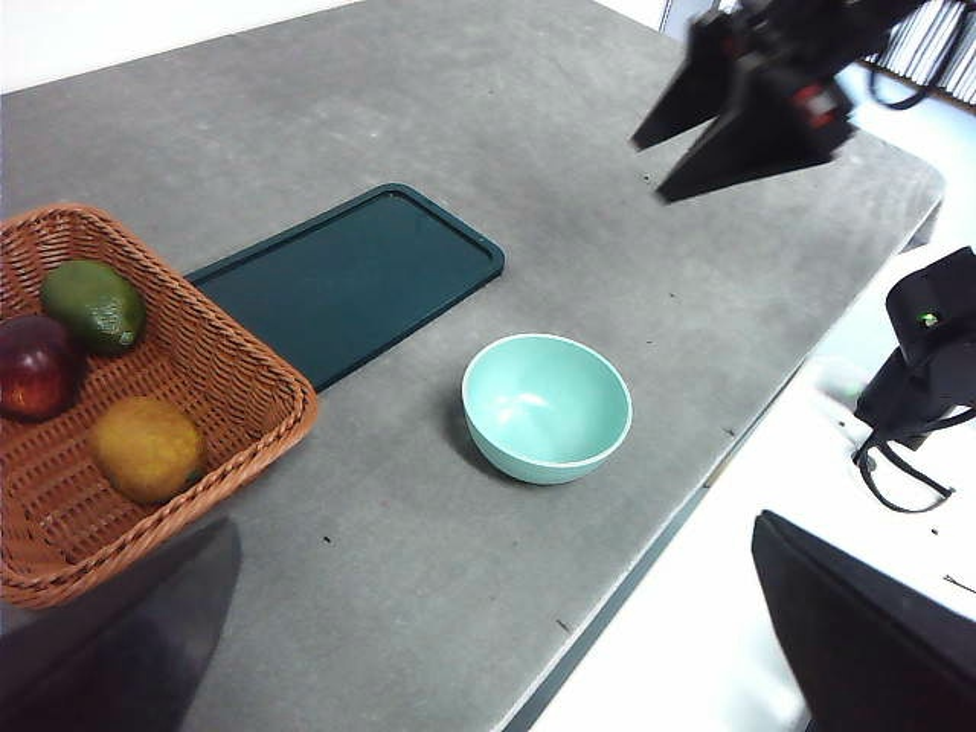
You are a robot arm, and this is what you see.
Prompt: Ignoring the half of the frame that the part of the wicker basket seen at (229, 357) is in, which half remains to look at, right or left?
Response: right

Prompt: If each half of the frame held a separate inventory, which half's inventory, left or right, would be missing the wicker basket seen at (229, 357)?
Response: right

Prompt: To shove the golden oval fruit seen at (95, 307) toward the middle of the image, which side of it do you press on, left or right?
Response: left

